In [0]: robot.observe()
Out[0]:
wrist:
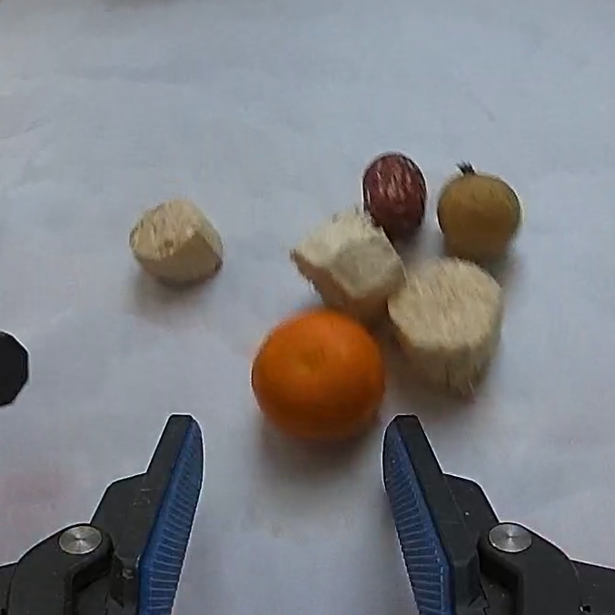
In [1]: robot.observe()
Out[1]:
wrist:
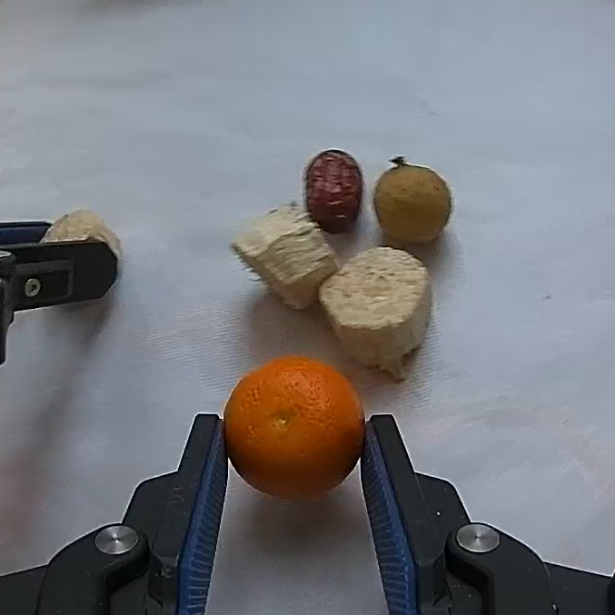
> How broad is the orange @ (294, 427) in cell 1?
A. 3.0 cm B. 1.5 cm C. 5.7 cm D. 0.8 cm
A.
